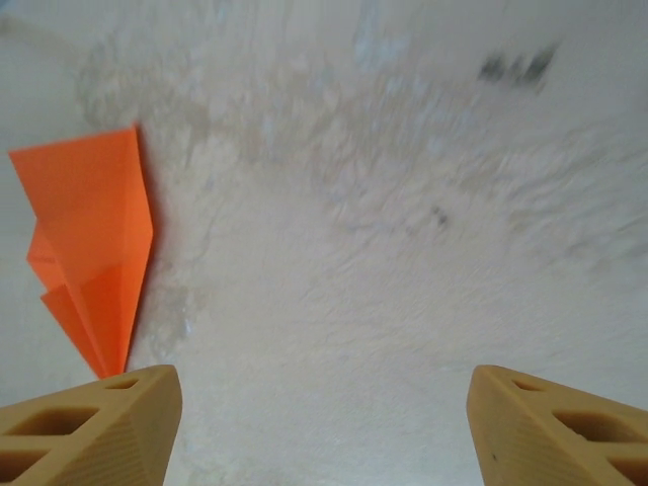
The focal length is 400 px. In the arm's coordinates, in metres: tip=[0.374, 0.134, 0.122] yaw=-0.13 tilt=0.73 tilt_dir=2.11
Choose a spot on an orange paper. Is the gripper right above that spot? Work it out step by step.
Orange paper: pixel (82, 182)
Spot straight below the gripper: (438, 329)
Offset right in the image ≈ -0.243 m
Offset up in the image ≈ 0.091 m
Image right, in the arm's axes = (cos(yaw), sin(yaw)) = (cos(-0.13), sin(-0.13)) = (0.992, -0.130)
Image up, in the arm's axes = (-sin(yaw), cos(yaw)) = (0.130, 0.992)
Move = offset right × image right + offset up × image up = -0.243 × (0.992, -0.130) + 0.091 × (0.130, 0.992) = (-0.229, 0.122) m
New position = tip + move = (0.374, 0.134) + (-0.229, 0.122) = (0.145, 0.256) m
Length of the move = √((-0.229)² + 0.122²) = 0.259 m
Lined up (within 0.02 m)? 0.259 ≥ 0.02, so no
